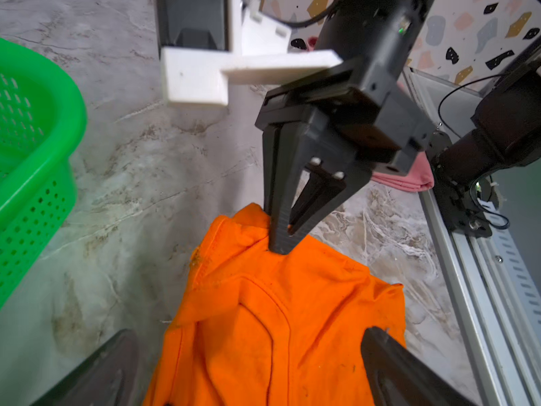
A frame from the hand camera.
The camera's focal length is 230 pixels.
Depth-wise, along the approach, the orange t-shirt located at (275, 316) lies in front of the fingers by 4.8 centimeters.
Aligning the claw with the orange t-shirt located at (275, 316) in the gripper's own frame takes 1.5 centimeters right and 4.6 centimeters down.
